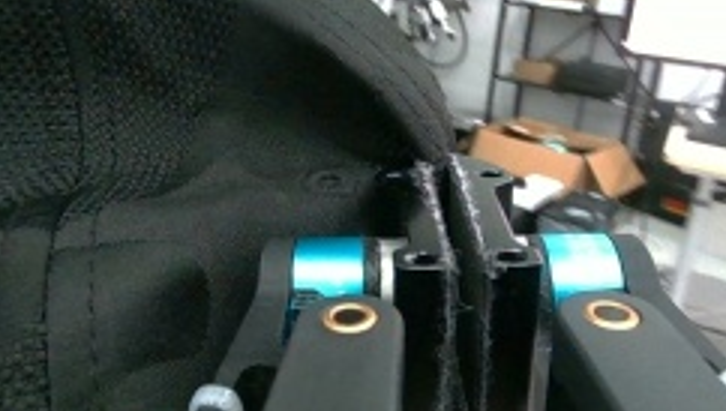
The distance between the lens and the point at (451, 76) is 3.59 meters.
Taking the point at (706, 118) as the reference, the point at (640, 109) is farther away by 1.27 meters.
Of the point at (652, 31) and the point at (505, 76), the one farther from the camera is the point at (505, 76).
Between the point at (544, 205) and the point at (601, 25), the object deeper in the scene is the point at (601, 25).
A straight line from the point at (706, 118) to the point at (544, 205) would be 0.49 meters long.
